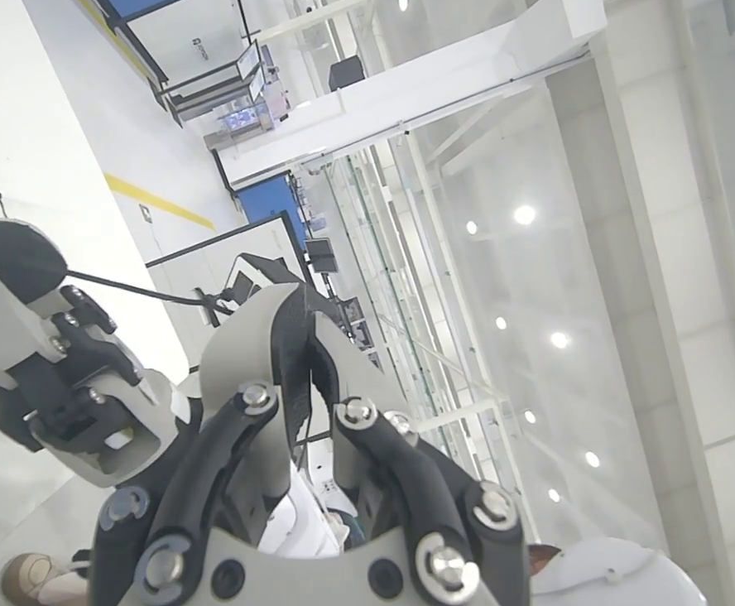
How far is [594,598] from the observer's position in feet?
1.19

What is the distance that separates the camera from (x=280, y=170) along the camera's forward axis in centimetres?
328.2

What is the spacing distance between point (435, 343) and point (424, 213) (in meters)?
1.65

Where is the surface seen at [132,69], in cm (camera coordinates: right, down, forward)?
(-134.3, -132.7, 187.6)

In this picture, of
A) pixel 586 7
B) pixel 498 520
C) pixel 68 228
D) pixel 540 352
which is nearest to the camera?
pixel 498 520

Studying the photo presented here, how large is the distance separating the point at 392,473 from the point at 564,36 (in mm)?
3719

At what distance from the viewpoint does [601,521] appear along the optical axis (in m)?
4.44

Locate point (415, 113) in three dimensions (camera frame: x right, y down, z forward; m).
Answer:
(0.370, -1.598, 3.208)

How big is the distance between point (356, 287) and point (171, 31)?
3.16m

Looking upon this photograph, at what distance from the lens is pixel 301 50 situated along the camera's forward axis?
3.86 metres

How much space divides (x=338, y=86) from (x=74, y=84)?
2517mm

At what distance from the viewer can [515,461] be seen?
16.455 feet

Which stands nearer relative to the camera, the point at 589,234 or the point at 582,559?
the point at 582,559

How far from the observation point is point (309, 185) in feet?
13.81

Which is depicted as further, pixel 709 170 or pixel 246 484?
pixel 709 170

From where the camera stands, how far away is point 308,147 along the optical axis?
313.1cm

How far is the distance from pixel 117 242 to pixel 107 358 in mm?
371

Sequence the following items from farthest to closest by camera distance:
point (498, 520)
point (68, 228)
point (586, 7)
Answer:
point (586, 7) → point (68, 228) → point (498, 520)

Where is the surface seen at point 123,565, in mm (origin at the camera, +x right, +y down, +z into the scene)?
(-44, 47, 60)

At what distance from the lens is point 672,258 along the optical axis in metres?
3.17

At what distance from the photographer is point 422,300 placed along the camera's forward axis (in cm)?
479.9

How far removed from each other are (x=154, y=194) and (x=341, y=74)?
2.43 metres

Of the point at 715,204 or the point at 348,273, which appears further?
the point at 348,273
